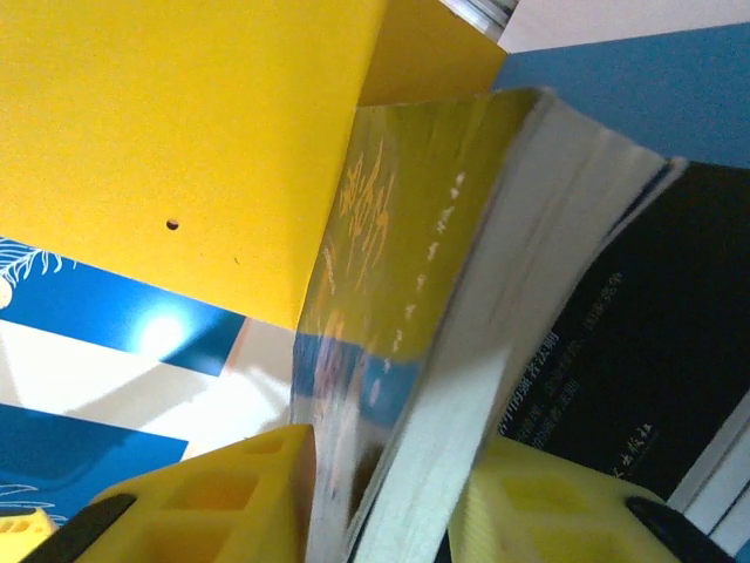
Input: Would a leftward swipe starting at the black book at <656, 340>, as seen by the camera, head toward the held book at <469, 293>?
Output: Yes.
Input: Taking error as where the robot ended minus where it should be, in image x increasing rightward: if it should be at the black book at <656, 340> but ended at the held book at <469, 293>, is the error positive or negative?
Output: Negative.
